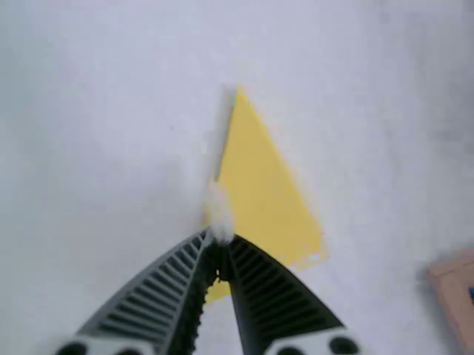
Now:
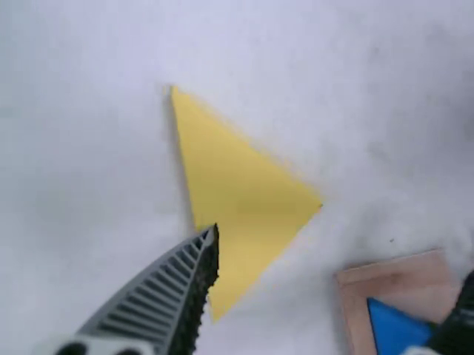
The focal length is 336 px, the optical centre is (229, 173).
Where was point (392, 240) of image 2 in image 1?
out of view
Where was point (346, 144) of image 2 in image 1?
[402, 128]
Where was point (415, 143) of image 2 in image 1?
[469, 114]
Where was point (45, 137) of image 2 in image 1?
[130, 177]
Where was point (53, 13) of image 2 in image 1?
[127, 71]
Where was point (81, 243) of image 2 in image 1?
hidden
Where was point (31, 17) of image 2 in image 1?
[109, 78]
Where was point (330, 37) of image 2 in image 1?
[364, 35]
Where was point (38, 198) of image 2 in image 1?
[128, 234]
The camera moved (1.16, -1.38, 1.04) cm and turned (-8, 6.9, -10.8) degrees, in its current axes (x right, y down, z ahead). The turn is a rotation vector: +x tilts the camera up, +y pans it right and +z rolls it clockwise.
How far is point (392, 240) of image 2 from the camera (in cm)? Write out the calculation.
Same point in image 1: out of view, so can't triangulate
Estimated depth ≈ 13.9 cm
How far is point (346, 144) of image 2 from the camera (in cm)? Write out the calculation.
Same point in image 1: (402, 128)
Lens distortion: small
Corrected for the turn = (402, 128) rotated by (8, -6.9, 10.8) degrees = (366, 112)
Shift in y = 112 − 144 = -32 px
Pixels from centre = 112 − 173 = -61 px
Depth = (focal length × move down − pixels from centre × move ahead) ÷ shift = (336 × (-1.38) − (-61) × 1.04) ÷ (-32) = (-463.68 − (-63.44)) ÷ (-32) = -400.24 ÷ (-32) = 12.5 cm
